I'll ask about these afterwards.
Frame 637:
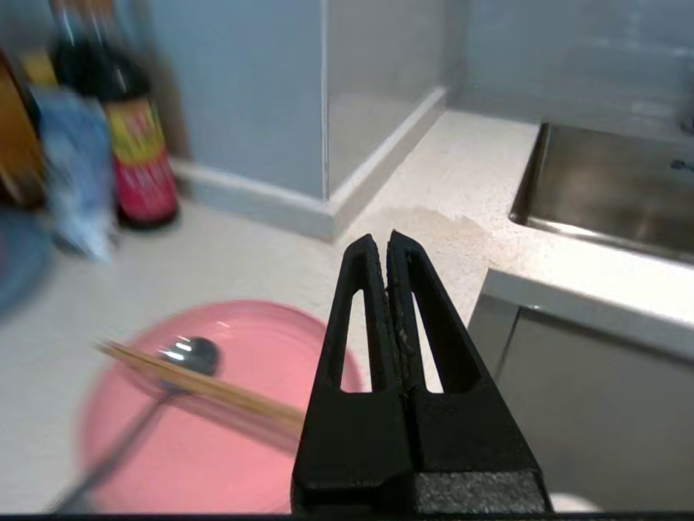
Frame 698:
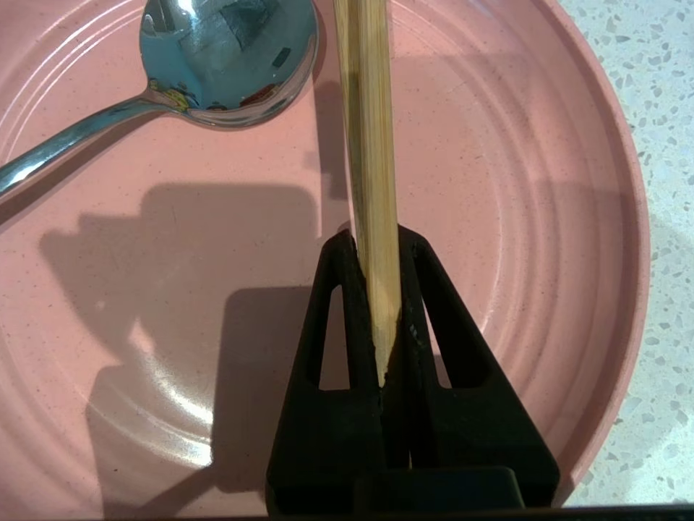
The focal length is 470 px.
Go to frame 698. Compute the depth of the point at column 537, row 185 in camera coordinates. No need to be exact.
~14 centimeters

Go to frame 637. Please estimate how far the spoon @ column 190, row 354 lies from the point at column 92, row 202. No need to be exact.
~23 centimeters

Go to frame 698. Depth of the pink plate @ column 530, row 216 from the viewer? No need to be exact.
~14 centimeters

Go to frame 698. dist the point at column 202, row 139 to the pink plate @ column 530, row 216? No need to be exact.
~10 centimeters

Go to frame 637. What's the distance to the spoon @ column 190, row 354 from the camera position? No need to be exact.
~37 centimeters

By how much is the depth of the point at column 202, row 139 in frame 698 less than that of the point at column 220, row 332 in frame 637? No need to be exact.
26 centimeters

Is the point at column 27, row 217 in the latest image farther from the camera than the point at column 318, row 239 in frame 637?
No

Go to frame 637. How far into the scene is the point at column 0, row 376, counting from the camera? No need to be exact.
~40 centimeters

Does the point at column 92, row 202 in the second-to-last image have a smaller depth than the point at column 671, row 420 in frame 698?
No

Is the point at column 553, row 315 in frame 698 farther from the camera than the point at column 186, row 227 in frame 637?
No

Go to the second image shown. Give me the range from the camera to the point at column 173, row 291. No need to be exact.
~14 centimeters

